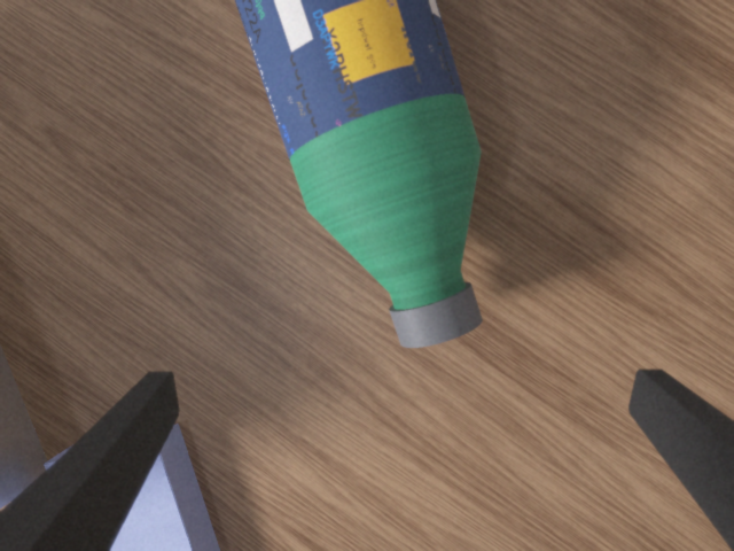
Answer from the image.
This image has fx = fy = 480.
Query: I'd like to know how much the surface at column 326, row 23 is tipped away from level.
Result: 0 degrees
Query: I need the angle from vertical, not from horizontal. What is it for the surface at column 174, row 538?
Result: 90 degrees
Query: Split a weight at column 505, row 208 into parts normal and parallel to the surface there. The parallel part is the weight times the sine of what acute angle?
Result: 0 degrees
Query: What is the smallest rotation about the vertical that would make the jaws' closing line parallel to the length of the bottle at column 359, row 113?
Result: 71 degrees
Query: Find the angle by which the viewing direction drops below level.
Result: 77 degrees
